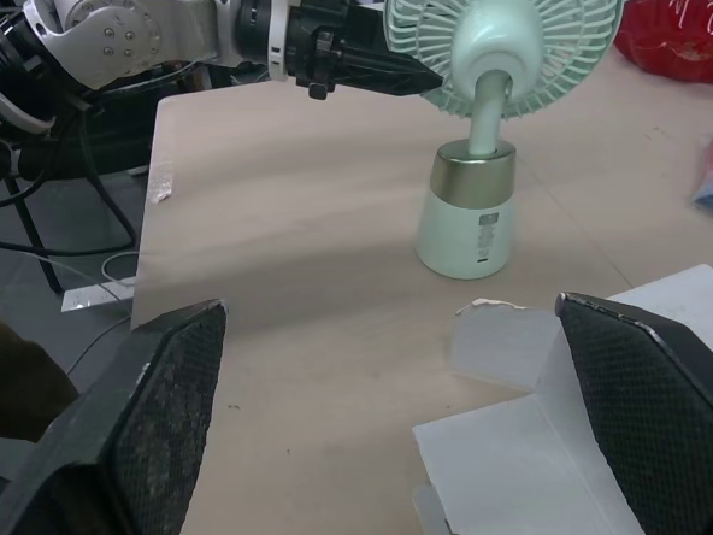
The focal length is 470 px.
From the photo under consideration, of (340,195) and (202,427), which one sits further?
(340,195)

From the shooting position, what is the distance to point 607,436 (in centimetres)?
8.2

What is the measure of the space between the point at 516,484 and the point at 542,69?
9.55 inches

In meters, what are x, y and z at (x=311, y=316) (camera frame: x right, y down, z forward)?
(-0.034, 0.036, 0.352)

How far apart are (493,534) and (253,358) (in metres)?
0.182

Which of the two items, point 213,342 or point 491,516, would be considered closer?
point 213,342

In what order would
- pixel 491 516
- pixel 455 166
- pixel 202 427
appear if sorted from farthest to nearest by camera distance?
pixel 455 166 > pixel 491 516 > pixel 202 427

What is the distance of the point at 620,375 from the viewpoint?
3.09 inches

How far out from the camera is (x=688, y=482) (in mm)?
64

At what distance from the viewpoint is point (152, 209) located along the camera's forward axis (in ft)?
1.494

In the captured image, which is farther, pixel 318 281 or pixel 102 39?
pixel 318 281

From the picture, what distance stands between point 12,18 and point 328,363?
0.280 m

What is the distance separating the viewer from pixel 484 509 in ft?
0.832

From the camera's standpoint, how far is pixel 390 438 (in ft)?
0.932

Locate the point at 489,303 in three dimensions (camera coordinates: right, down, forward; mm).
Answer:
(72, 19, 257)

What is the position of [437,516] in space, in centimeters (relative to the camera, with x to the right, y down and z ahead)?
(4.3, 13.3, 25.3)

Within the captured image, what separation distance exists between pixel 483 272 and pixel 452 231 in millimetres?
41

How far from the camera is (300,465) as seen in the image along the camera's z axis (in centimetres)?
27.4

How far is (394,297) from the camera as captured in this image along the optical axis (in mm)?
362

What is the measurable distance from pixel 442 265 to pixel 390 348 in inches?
3.17

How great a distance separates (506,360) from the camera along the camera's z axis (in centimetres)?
28.9

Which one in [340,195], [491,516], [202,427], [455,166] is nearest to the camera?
[202,427]

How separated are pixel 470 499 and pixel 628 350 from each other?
0.214 meters
